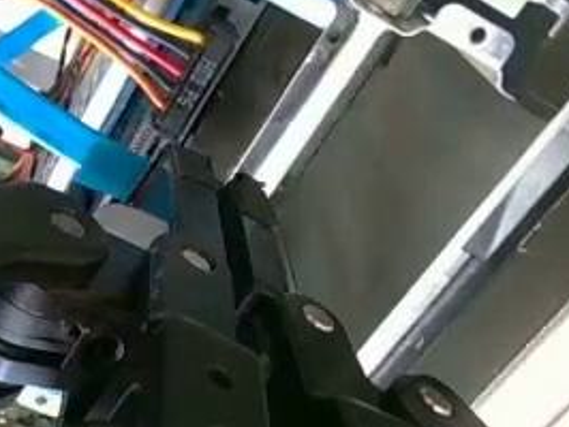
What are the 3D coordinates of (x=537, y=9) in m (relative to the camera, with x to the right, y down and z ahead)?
(0.046, -0.038, 0.168)

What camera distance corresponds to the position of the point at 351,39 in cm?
17.5

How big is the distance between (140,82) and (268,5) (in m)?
0.03

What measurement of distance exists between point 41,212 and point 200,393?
0.04m

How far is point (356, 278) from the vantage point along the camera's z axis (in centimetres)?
26.4

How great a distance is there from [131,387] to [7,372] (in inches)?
0.82

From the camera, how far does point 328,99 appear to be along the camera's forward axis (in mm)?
180

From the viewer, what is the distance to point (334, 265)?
0.28 m

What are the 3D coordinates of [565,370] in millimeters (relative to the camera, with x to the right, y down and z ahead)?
(134, 76, 431)

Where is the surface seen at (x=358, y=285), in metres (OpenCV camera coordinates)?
(0.021, 0.022, 0.260)

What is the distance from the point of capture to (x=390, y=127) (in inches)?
11.30

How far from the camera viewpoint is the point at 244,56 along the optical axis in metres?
0.17

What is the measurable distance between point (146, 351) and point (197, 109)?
87 mm

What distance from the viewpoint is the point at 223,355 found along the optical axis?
0.320ft

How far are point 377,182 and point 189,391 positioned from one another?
196 mm

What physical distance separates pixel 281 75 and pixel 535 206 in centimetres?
5.7

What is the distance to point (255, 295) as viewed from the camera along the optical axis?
13.6 centimetres

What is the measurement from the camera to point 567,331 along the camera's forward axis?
16.53 inches
